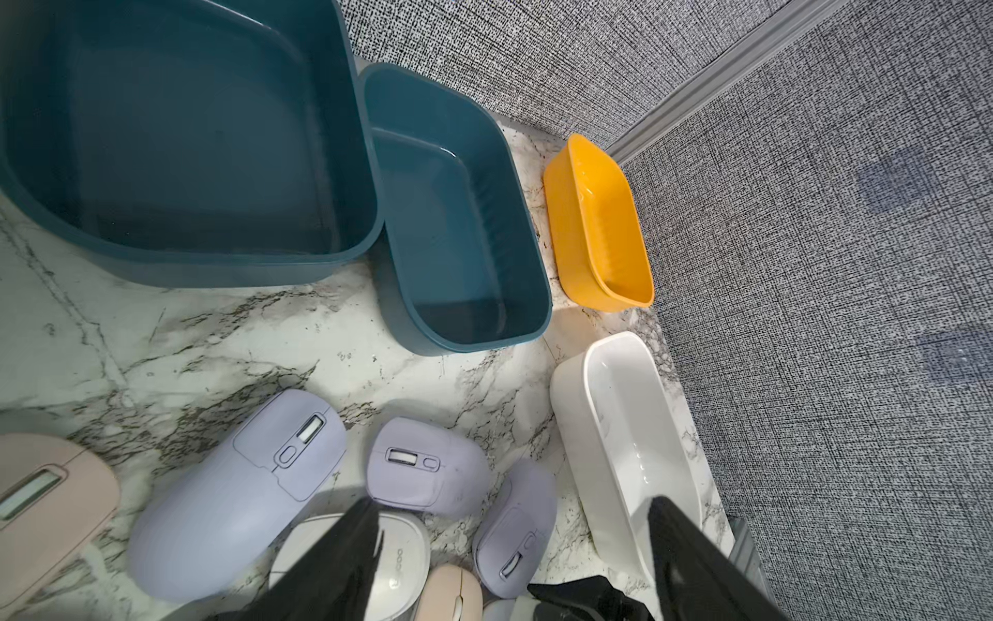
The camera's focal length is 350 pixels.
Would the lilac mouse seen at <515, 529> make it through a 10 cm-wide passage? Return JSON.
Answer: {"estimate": true}
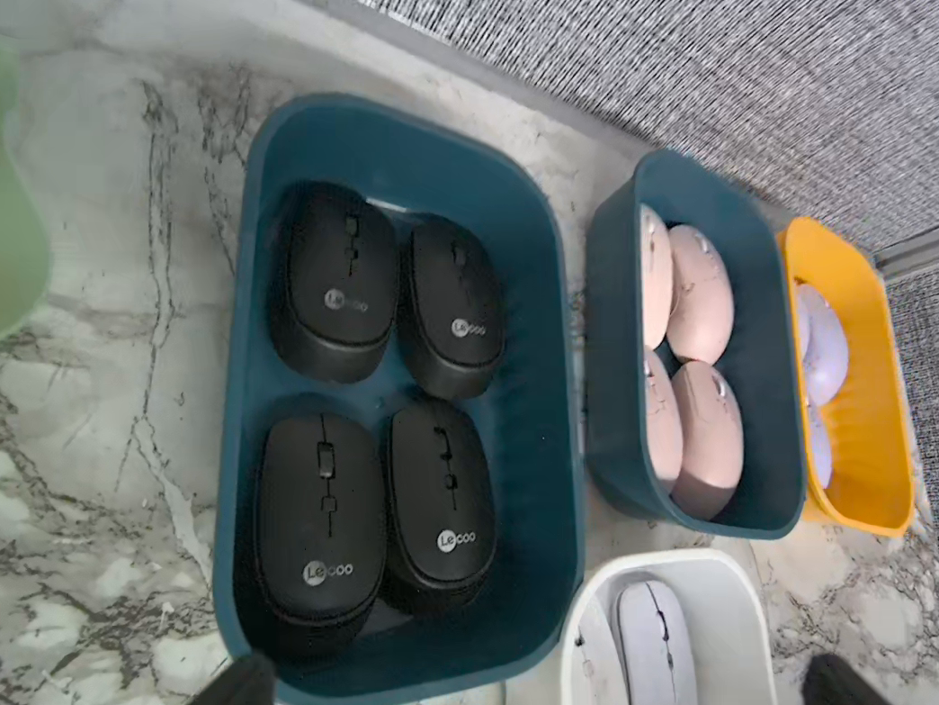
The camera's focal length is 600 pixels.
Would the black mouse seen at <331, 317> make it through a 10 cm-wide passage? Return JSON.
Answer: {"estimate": true}
